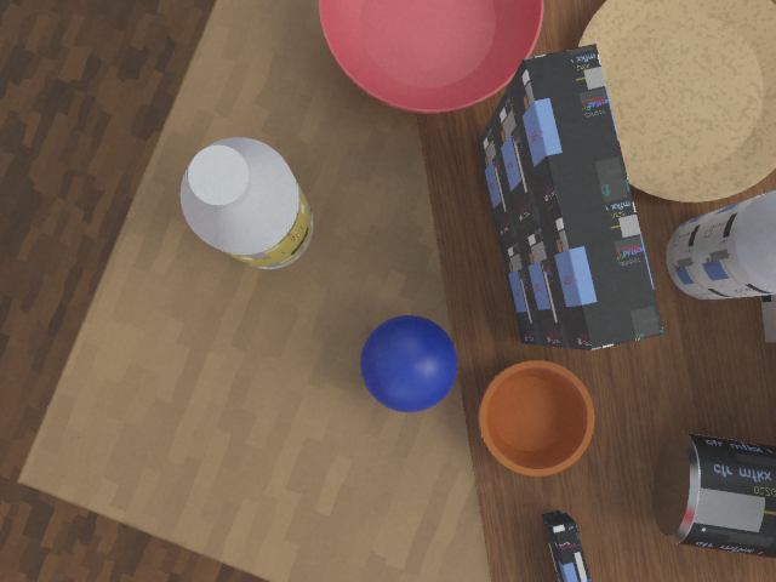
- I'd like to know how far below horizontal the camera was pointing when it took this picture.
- 87 deg
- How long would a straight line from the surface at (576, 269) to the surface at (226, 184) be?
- 17.9 centimetres
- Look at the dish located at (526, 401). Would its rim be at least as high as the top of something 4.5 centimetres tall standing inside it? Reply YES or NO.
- NO
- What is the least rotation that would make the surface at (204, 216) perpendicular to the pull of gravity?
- 63 deg
